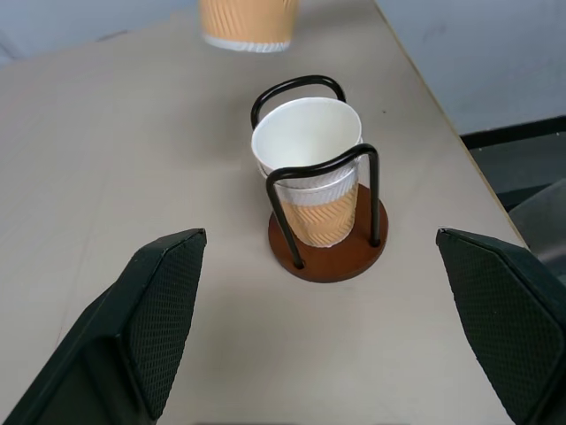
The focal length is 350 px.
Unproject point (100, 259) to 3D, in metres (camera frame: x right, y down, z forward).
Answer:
(-0.182, 0.045, 0.344)

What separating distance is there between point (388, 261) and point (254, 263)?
11.4cm

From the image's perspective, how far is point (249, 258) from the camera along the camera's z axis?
0.310 metres

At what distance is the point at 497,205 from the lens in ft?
0.967

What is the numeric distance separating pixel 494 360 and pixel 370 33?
0.484m

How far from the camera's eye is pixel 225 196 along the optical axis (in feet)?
1.168

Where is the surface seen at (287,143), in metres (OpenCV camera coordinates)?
(0.003, -0.050, 0.250)

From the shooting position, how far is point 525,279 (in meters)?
0.068

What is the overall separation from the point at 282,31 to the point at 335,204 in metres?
0.115

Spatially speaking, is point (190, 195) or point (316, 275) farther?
point (190, 195)

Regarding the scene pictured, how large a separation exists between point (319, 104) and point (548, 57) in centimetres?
95.3

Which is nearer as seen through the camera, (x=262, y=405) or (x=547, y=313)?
(x=547, y=313)

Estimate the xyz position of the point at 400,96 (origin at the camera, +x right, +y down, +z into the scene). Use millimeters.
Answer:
(131, -132, 390)

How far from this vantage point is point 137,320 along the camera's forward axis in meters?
0.063

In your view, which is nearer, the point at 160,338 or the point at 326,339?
the point at 160,338

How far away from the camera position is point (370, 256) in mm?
281

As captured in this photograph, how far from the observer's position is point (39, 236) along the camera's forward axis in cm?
37.8

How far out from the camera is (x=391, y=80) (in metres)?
0.408

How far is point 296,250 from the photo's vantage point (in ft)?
0.876

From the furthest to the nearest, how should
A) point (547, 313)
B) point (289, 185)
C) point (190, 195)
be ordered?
1. point (190, 195)
2. point (289, 185)
3. point (547, 313)

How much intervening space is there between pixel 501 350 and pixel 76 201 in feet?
1.426

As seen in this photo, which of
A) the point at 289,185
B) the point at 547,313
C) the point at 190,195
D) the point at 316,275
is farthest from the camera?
the point at 190,195

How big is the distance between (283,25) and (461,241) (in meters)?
0.175
